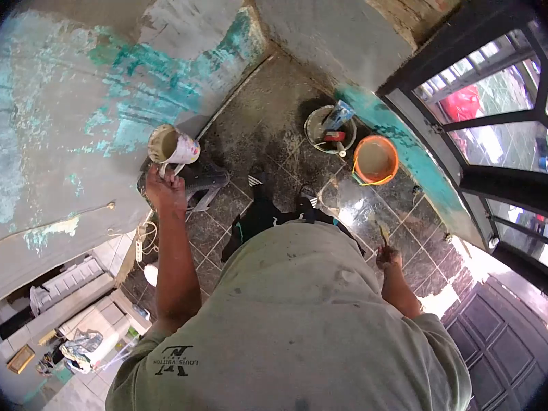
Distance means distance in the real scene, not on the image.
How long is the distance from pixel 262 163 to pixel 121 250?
166.8cm

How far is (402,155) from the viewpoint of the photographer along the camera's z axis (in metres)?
1.132

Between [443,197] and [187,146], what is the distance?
1456mm

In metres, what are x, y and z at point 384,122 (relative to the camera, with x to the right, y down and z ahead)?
(0.605, -0.457, 0.982)

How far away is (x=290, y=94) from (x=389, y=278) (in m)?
1.223

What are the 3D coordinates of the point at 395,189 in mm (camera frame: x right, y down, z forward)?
(855, -113, 1315)

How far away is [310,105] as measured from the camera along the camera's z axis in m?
1.270

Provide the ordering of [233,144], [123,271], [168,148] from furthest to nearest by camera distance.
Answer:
[123,271]
[233,144]
[168,148]

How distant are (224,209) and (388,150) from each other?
118.3 cm

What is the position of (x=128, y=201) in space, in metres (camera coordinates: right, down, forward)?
(-0.995, -0.031, 1.205)

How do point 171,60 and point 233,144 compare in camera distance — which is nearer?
point 171,60

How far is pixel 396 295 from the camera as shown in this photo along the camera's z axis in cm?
42.6

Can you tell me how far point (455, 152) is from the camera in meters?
0.744

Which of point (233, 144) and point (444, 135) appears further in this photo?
point (233, 144)

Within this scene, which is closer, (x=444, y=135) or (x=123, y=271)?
(x=444, y=135)

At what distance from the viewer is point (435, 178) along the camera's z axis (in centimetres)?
98.1

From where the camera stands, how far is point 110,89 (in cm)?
50.2

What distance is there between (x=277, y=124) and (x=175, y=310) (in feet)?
4.121

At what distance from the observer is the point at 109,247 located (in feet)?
5.615

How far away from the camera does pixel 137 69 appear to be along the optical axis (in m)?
0.540

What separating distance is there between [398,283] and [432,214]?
1.245 metres

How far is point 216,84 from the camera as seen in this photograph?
1068mm

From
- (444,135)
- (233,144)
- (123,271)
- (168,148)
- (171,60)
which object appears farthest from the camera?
(123,271)
